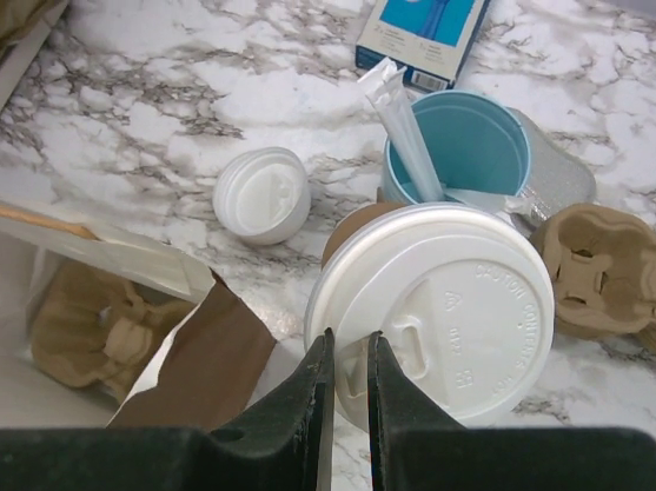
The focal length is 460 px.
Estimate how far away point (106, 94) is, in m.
0.496
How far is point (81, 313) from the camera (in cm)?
39.2
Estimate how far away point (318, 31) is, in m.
0.532
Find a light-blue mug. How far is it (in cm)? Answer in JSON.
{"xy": [476, 140], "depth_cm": 39.1}
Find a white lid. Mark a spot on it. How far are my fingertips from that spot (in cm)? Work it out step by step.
Where the fingertips would meet: pixel (354, 346), depth ≈ 14.9 cm
White lid: pixel (436, 276), depth ≈ 14.5 cm
Forward = object depth - fingertip depth = 14.5 - 14.9 = -0.4 cm
Right of the fingertips ≈ 2.6 cm
Down from the fingertips ≈ -2.2 cm
Total distance = sqrt(forward^2 + right^2 + down^2) = sqrt((-0.4)^2 + 2.6^2 + (-2.2)^2) = 3.4 cm
